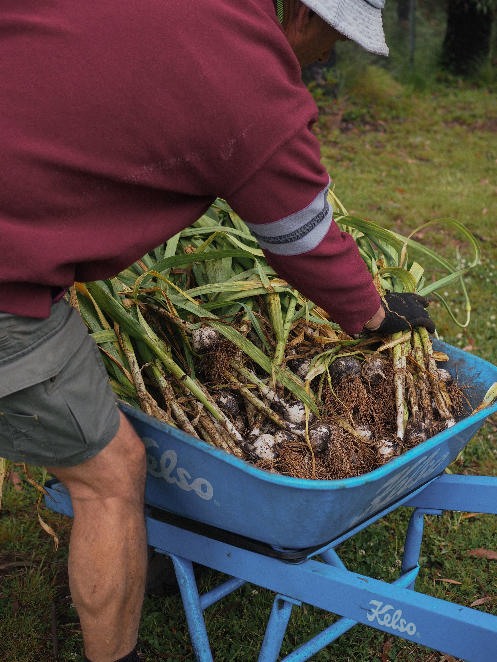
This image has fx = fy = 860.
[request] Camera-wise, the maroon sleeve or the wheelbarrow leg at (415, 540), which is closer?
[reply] the maroon sleeve
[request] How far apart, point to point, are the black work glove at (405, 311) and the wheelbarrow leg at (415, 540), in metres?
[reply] ~0.53 metres
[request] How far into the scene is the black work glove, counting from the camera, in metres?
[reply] ~1.91 metres
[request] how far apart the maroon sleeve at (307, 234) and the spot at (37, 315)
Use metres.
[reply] ~0.50 metres
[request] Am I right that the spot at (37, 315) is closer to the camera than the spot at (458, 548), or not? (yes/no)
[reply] yes
